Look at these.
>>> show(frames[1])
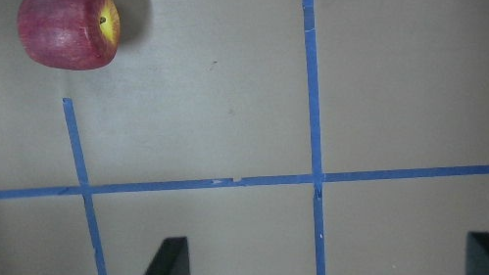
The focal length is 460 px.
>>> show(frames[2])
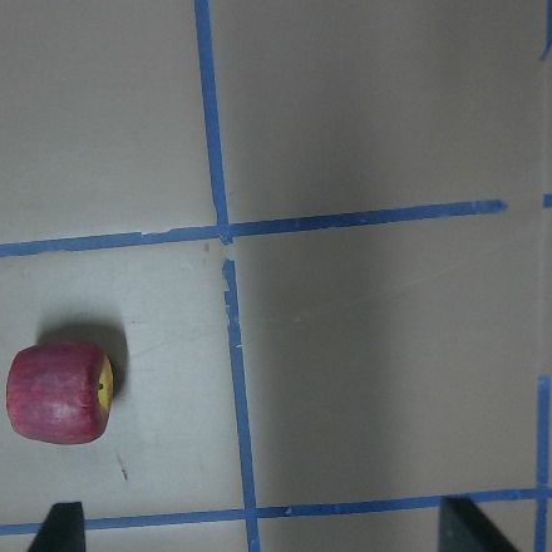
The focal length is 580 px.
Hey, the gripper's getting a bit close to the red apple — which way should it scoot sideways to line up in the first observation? Left
